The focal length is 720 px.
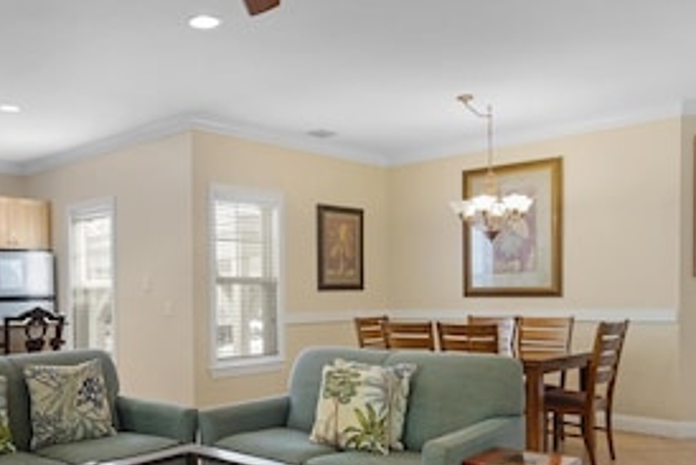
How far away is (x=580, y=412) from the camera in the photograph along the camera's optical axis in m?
4.85

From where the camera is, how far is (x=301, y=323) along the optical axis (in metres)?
6.57

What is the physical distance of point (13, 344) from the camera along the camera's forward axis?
502 centimetres

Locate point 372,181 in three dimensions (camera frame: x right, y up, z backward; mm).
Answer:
(203, 490, -7579)

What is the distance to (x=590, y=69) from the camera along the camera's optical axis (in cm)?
512

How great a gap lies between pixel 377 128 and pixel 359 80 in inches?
56.9

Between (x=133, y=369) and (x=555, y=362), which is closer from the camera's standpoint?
(x=555, y=362)

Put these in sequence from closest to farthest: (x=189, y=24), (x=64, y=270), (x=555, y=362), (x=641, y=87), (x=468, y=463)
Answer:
(x=468, y=463)
(x=189, y=24)
(x=555, y=362)
(x=641, y=87)
(x=64, y=270)

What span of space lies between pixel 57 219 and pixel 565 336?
192 inches

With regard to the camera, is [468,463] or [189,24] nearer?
[468,463]

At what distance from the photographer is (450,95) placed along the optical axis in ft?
18.3

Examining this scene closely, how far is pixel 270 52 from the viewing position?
4431 mm

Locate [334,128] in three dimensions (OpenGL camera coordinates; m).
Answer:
(-0.16, 0.88, -6.45)

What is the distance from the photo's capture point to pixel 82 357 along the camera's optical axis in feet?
12.1

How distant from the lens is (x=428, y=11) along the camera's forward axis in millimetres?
3950

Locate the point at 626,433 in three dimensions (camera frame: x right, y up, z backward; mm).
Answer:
(2238, -1670, -6063)

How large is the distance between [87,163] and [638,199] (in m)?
4.82

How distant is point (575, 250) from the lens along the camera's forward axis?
6488 millimetres

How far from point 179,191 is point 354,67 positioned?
1.84 m

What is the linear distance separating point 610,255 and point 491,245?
3.46 ft

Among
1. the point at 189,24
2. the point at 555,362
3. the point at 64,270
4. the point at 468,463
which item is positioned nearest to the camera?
the point at 468,463

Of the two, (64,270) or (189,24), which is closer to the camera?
(189,24)

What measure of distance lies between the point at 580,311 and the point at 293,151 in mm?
2868
